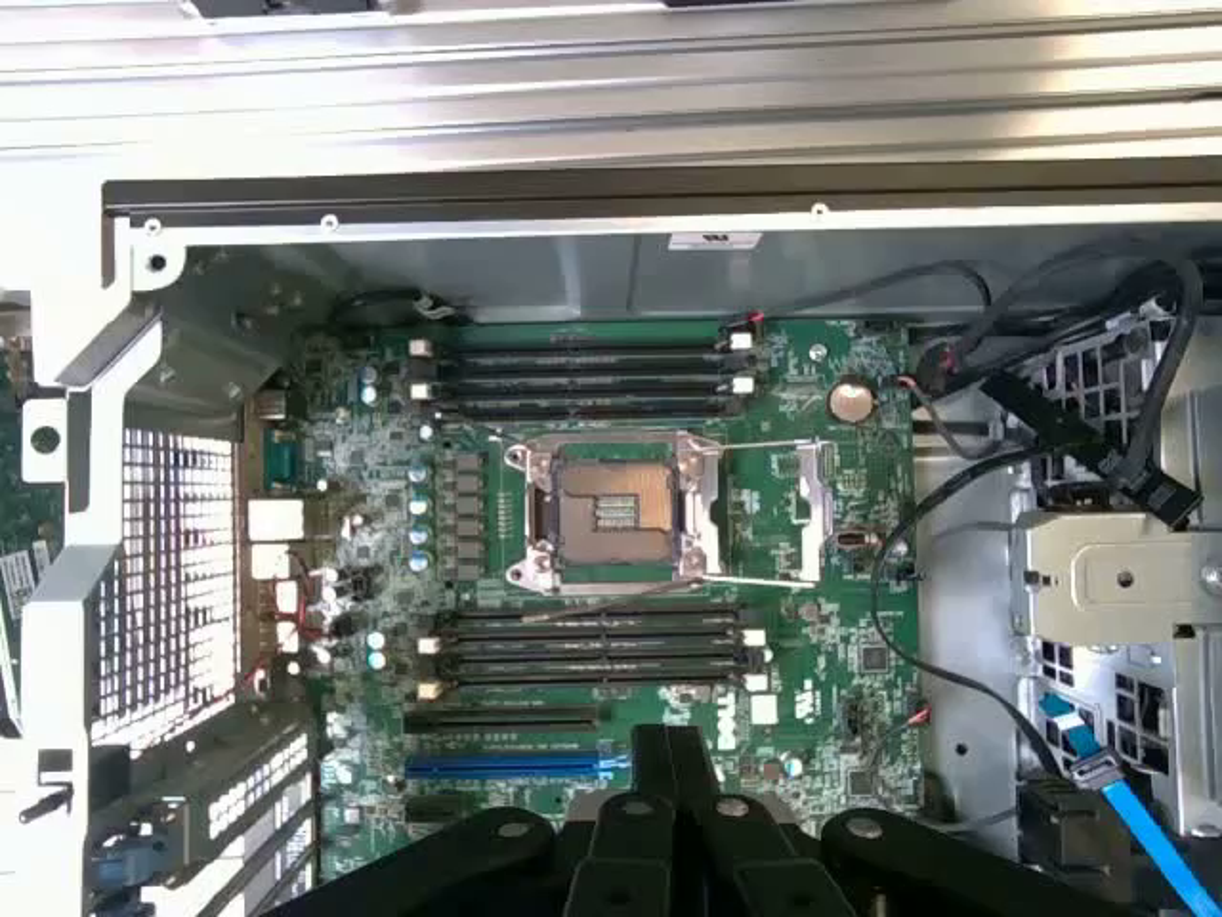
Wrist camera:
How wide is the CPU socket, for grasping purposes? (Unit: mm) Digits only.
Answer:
86
